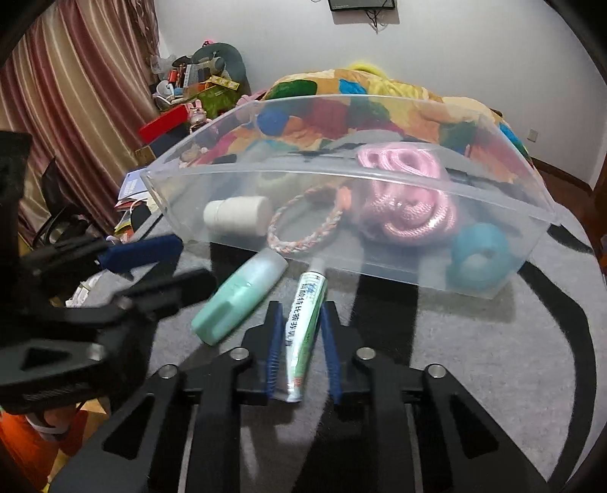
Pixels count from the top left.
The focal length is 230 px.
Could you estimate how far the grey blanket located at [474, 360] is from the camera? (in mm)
87 mm

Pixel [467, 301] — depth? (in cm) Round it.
11 cm

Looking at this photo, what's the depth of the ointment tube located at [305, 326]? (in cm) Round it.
11 cm

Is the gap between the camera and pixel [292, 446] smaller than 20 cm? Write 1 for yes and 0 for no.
1

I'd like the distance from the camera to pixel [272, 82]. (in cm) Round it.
142 cm

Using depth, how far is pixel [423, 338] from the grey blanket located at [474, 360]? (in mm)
34 mm

